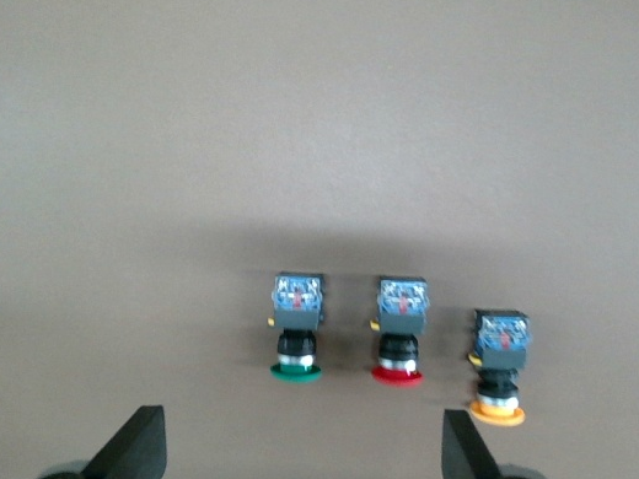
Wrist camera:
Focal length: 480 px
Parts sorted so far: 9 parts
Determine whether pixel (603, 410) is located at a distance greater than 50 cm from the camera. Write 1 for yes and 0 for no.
0
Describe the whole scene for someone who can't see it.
Three push-button switches with differently coloured caps lie on a plain greyish-beige surface, with soft shadows around them. The dark fingers of a gripper reach in from the bottom edge, and the rest of the surface is empty.
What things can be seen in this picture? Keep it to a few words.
Three push buttons, two gripper fingers, plain surface
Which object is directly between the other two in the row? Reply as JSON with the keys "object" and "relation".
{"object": "red-capped push button", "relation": "between the other two push buttons"}
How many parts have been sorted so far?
So far, 9 parts have been sorted.
